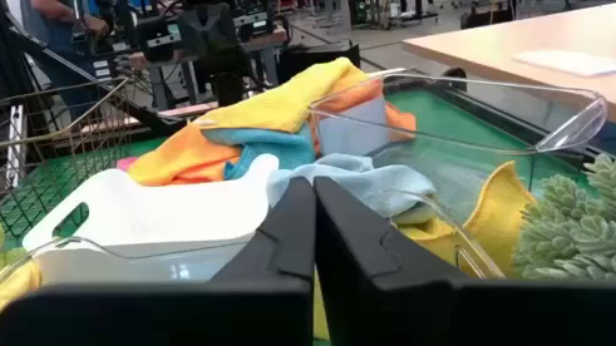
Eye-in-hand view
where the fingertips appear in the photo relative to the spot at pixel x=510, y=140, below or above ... below
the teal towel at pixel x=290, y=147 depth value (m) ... 0.49
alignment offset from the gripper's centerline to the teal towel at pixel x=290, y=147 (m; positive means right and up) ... (0.01, -0.13)
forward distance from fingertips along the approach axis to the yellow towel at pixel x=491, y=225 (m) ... 0.12
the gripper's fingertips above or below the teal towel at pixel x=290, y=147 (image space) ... below
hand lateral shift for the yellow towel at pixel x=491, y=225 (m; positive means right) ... 0.13
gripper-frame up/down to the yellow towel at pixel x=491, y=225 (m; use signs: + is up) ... -0.08
